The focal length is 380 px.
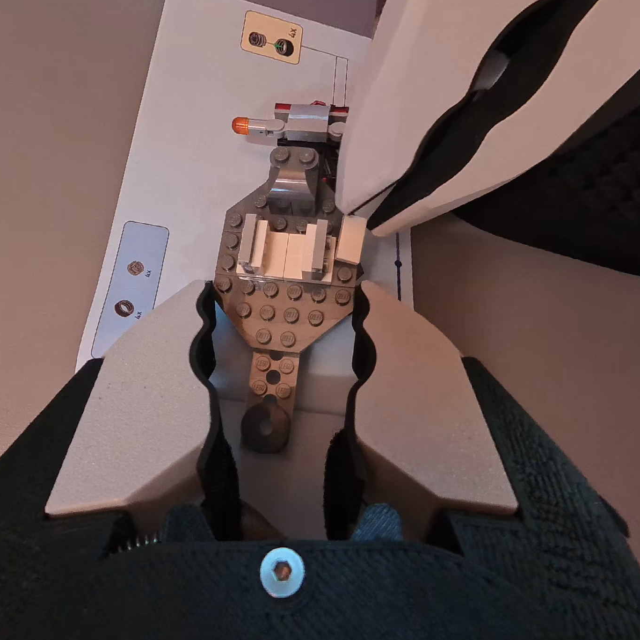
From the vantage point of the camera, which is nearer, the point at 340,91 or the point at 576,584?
the point at 576,584

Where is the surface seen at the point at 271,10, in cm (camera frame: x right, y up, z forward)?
(-2.7, 15.8, 18.6)

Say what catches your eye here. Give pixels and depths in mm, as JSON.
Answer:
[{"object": "white tile", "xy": [351, 246], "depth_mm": 124}]

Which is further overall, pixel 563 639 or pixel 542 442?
pixel 542 442

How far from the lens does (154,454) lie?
0.219 feet

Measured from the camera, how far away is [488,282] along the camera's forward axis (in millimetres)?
188

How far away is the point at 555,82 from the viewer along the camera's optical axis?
0.342ft

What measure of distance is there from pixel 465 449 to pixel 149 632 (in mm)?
57

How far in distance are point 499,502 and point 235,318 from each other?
0.088m

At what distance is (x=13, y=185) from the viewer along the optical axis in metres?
0.130

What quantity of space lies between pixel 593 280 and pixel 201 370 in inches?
8.18

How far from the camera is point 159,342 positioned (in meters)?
0.093

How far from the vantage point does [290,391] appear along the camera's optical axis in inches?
4.98

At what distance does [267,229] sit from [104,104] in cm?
10.0

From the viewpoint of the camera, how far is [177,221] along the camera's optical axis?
0.480 ft

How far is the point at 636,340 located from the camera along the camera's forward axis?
207 millimetres

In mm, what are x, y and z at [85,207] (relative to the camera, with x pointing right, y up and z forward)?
(-92, 44, 136)
